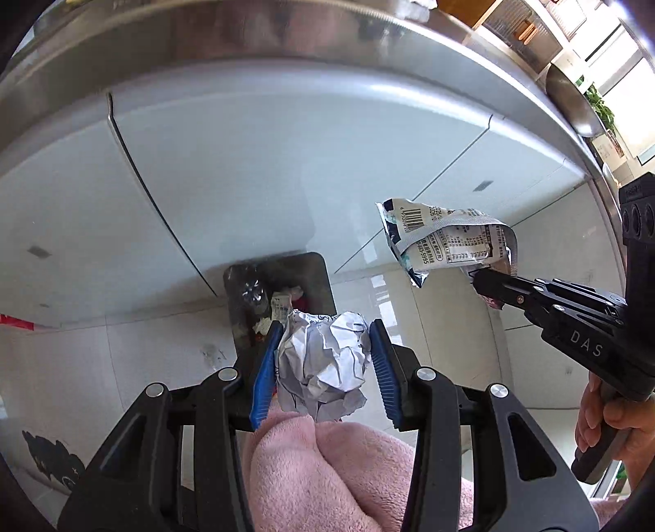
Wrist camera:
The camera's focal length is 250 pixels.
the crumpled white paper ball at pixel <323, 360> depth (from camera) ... 0.09 meters
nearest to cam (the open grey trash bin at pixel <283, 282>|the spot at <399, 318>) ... the open grey trash bin at pixel <283, 282>
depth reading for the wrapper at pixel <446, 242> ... 0.13 meters
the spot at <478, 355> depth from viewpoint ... 0.99 meters
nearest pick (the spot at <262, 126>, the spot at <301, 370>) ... the spot at <301, 370>
